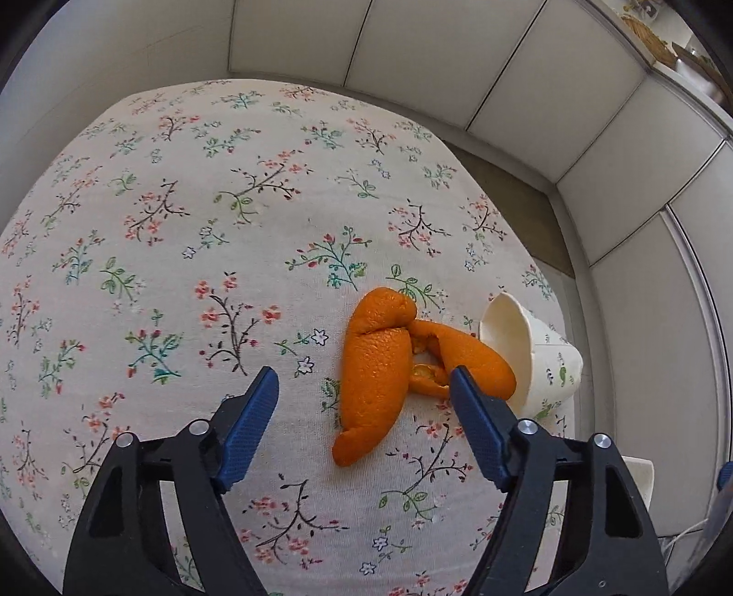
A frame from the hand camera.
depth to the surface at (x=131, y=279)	13.2 centimeters
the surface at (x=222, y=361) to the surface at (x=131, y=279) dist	8.5 centimeters
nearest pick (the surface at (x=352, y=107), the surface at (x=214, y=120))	the surface at (x=214, y=120)
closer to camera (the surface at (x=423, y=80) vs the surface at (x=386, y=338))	the surface at (x=386, y=338)
